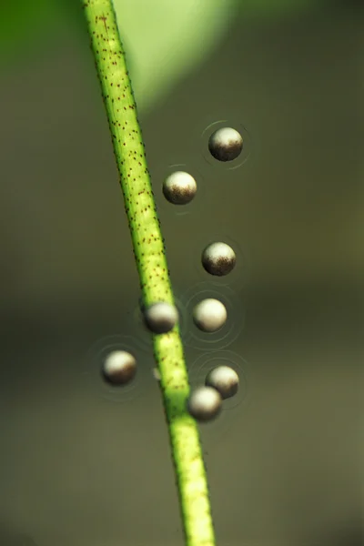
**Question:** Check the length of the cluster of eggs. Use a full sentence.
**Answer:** The longest visible dimension of the cluster of eggs is 1.5 cm.

